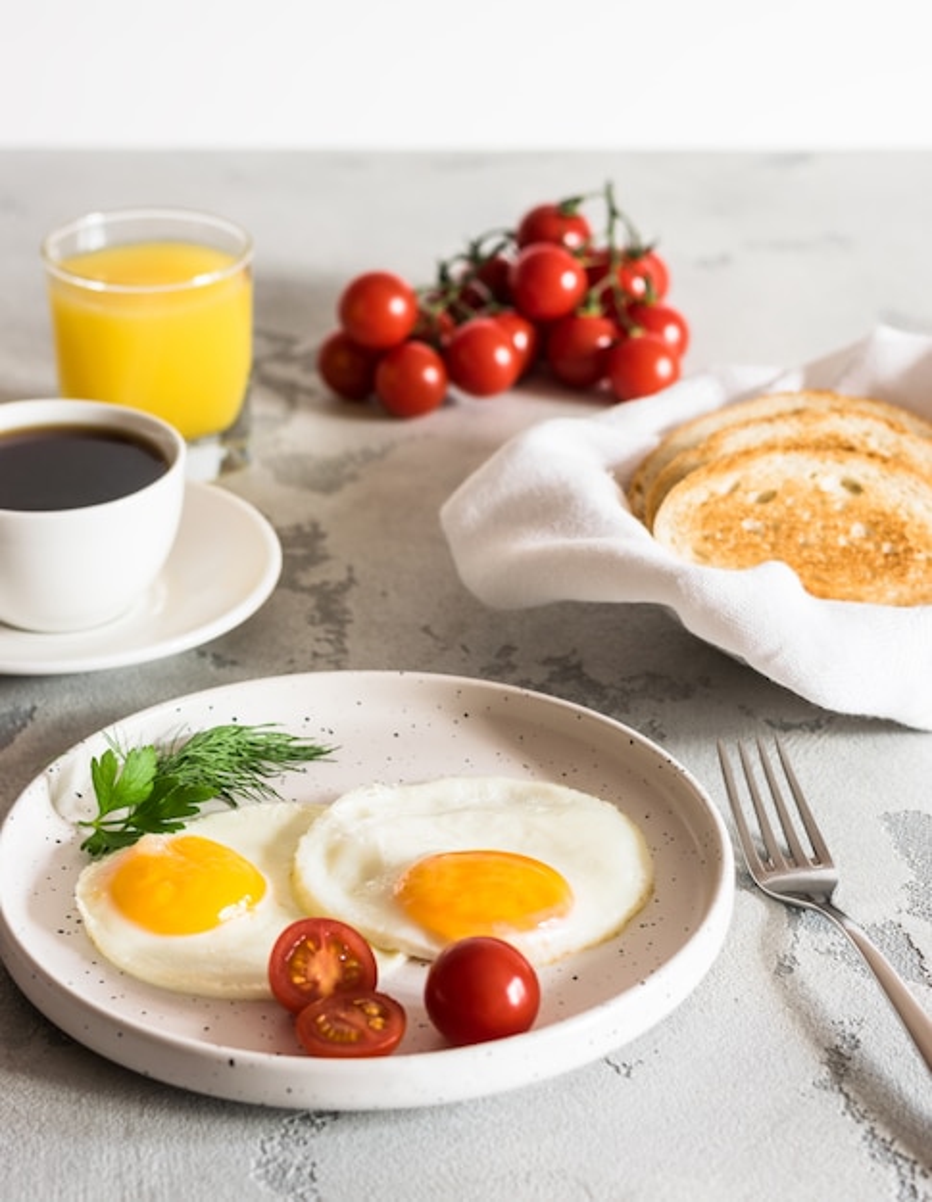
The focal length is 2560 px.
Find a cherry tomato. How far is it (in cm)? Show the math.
Location: (481, 991)
Edge pixels: (425, 995), (539, 987)
Span in pixels = sqrt((539 - 425)^2 + (995 - 987)^2) = 114 px
Real span ≈ 3.0 cm
Distance from the camera = focal length * real span / span in pixels = 2560 * 3.0 / 114 = 67.4 cm
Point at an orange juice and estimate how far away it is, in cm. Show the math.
Location: (156, 331)
Edge pixels: (50, 283), (248, 373)
Span in pixels = sqrt((248 - 50)^2 + (373 - 283)^2) = 217 px
Real span ≈ 8.8 cm
Distance from the camera = focal length * real span / span in pixels = 2560 * 8.8 / 217 = 103.8 cm
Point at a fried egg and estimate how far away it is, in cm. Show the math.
Location: (475, 866)
Edge pixels: (294, 859), (652, 870)
Span in pixels = sqrt((652 - 294)^2 + (870 - 859)^2) = 358 px
Real span ≈ 10.2 cm
Distance from the camera = focal length * real span / span in pixels = 2560 * 10.2 / 358 = 72.9 cm
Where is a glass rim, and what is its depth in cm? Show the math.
Location: (145, 216)
Edge pixels: (41, 250), (252, 244)
Span in pixels = sqrt((252 - 41)^2 + (250 - 244)^2) = 211 px
Real span ≈ 8.8 cm
Distance from the camera = focal length * real span / span in pixels = 2560 * 8.8 / 211 = 106.8 cm
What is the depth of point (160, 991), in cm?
69.6
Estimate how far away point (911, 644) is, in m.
0.825
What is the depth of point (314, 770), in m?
0.809
